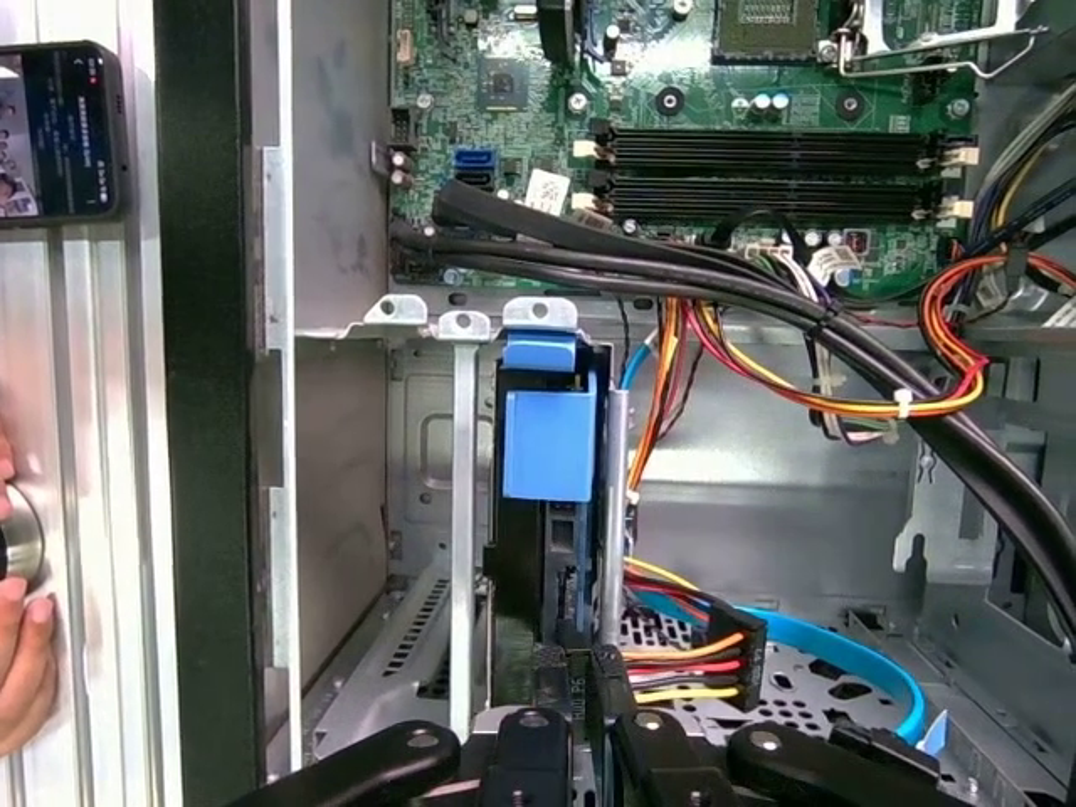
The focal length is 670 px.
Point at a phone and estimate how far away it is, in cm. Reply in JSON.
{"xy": [61, 88], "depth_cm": 30.1}
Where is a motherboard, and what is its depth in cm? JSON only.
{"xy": [666, 118], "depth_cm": 28.1}
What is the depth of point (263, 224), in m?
0.147
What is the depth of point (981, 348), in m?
0.261
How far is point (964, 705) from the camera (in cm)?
24.4
